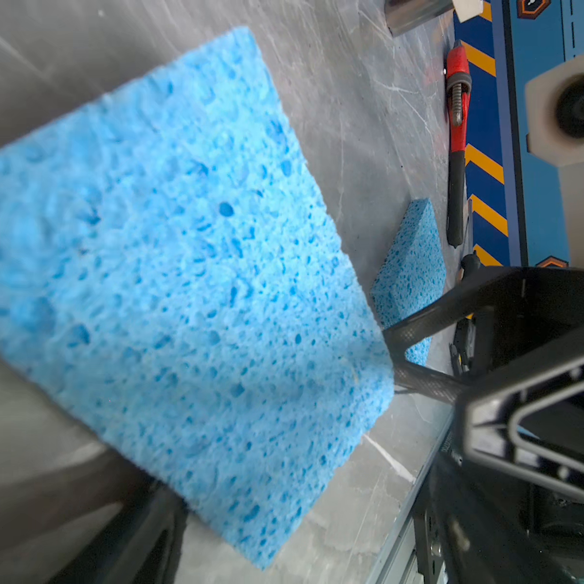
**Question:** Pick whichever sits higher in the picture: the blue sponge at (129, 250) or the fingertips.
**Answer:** In the picture, the blue sponge at (129, 250) appears higher than the fingertips.

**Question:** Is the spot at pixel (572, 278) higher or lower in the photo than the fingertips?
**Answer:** The spot at pixel (572, 278) is higher in the photo.

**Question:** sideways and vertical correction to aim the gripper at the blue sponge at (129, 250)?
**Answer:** Depth aside, aligning with the blue sponge at (129, 250) needs a move of 3.6 centimetres left and 6.5 centimetres up.

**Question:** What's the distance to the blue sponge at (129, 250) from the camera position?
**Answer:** The distance between the lens and the blue sponge at (129, 250) is 6.4 centimetres.

